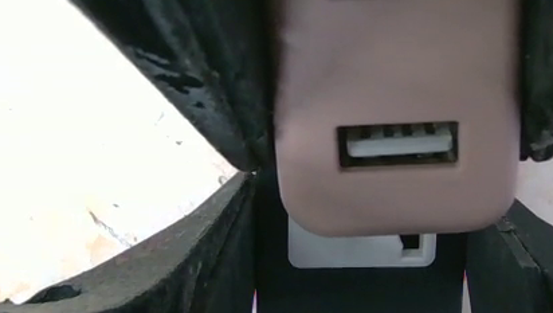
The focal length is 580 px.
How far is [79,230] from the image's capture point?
17.3cm

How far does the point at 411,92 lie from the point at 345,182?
0.040 ft

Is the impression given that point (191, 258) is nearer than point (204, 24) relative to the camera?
No

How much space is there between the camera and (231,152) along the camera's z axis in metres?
0.065

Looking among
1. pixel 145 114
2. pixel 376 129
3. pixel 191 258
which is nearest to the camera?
pixel 376 129

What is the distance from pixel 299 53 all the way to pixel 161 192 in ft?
0.388

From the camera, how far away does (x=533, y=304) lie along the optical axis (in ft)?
0.262

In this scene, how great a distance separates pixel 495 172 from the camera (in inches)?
2.28

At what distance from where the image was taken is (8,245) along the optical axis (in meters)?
0.176

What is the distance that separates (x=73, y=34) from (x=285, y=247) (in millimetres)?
79

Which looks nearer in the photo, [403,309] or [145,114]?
[403,309]

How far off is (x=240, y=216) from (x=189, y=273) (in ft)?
0.098

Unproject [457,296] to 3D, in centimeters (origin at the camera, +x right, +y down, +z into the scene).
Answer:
(4.3, 3.3, 13.5)

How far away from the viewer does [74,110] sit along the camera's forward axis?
0.538ft

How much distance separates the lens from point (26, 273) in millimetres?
178

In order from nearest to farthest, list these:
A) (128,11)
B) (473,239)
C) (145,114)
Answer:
(128,11)
(473,239)
(145,114)

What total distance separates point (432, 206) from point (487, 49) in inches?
0.71

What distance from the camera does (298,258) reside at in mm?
134

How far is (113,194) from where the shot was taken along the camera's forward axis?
16.9 cm

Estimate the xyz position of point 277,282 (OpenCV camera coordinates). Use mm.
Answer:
(1, 28, 136)

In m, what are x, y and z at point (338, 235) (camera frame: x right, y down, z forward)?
(0.007, 0.009, 0.065)

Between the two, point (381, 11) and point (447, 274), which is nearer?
point (381, 11)

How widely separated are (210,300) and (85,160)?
8.1 centimetres
